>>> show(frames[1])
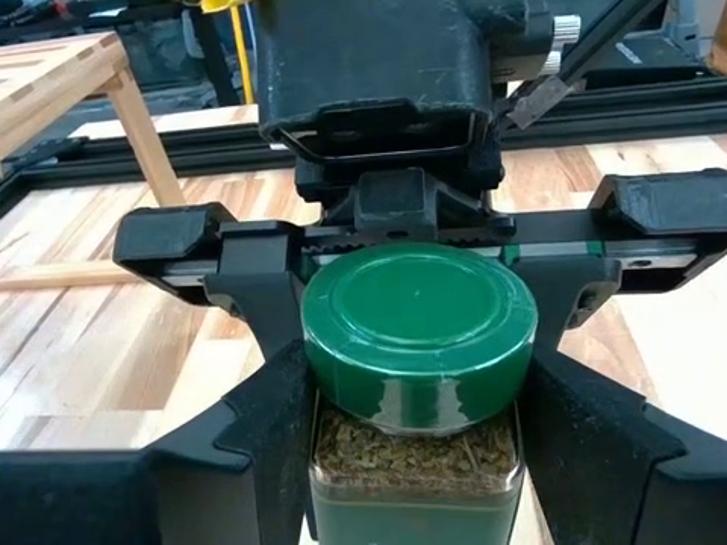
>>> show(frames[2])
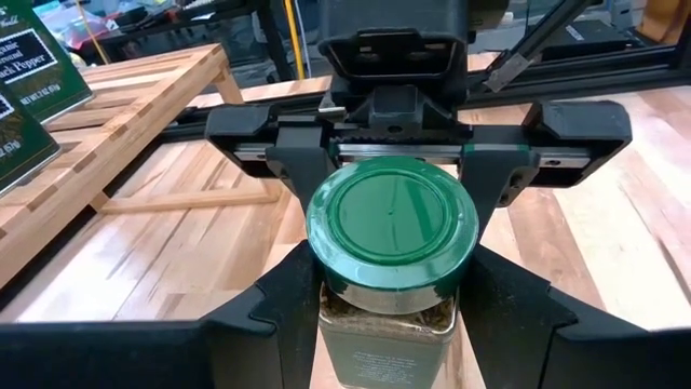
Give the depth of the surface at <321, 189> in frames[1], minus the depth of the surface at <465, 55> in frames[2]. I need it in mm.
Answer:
31
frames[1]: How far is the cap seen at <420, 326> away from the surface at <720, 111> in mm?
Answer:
464
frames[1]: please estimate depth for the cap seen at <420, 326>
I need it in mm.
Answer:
86
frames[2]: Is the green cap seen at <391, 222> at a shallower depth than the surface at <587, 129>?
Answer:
Yep.
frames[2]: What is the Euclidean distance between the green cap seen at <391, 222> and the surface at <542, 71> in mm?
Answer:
468
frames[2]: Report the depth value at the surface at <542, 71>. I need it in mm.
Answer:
452
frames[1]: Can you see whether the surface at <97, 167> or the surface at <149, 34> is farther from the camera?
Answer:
surface at <149, 34>
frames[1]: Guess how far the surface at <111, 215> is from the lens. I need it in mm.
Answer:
467
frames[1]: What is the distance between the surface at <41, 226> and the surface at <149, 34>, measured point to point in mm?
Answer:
2734
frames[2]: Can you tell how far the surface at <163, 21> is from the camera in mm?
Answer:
1633
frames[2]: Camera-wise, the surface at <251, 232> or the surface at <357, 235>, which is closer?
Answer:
surface at <357, 235>
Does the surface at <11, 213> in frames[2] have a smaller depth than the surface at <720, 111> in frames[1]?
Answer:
Yep.
